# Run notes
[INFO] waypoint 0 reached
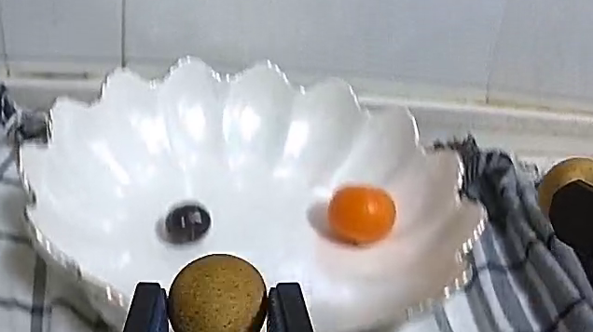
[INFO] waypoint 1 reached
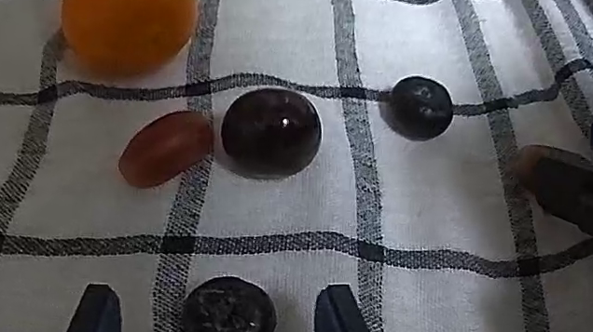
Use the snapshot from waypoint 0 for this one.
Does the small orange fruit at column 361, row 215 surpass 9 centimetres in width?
no
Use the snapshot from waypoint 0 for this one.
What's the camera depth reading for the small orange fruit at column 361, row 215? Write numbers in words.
thirty-six centimetres
